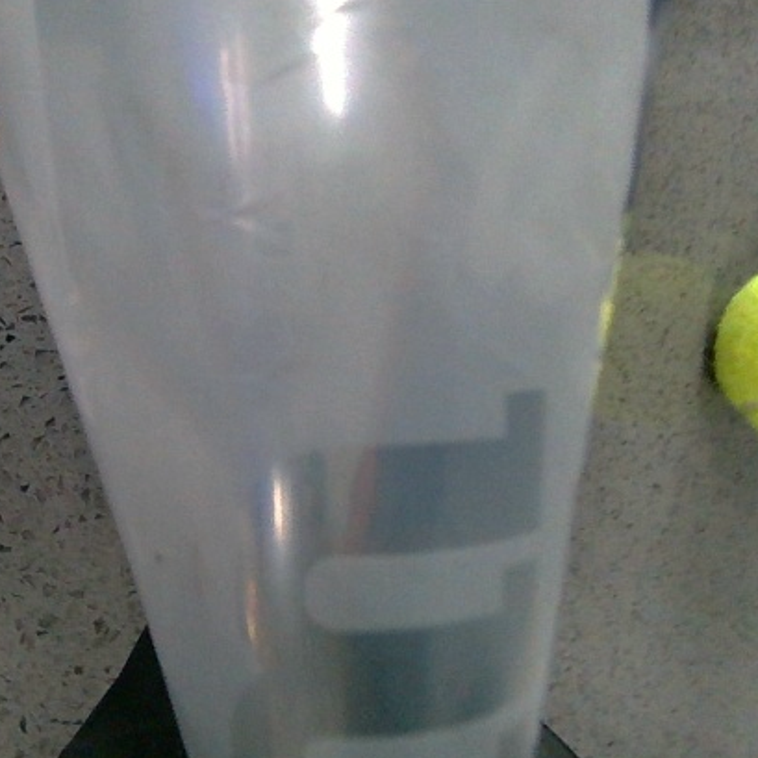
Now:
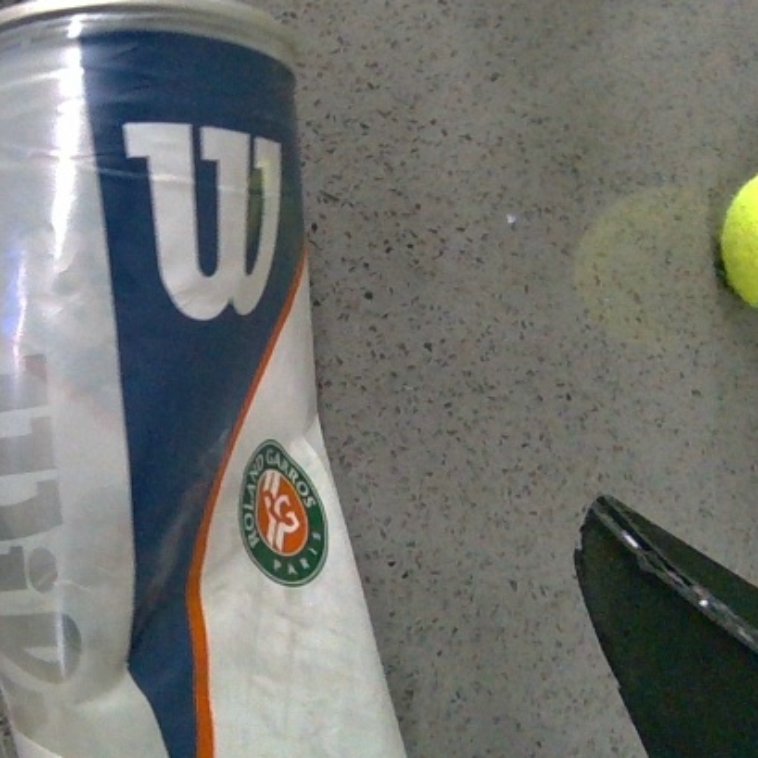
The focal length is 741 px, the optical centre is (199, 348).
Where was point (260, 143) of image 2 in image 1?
moved
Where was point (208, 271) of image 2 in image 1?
moved
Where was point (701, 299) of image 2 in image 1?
[684, 386]
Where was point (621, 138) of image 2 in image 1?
[650, 193]
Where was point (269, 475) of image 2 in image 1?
moved
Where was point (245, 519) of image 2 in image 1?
moved
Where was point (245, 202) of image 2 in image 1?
moved
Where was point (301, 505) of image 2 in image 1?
moved
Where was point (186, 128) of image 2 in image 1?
moved
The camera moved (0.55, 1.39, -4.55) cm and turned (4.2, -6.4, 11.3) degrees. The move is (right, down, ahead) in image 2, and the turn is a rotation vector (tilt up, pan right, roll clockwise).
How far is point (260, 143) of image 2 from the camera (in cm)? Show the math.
Match in image 1: it moved, so can't triangulate
Depth by eye ≈ 12.0 cm
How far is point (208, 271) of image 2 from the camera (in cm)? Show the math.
Match in image 1: it moved, so can't triangulate
Depth by eye ≈ 11.5 cm
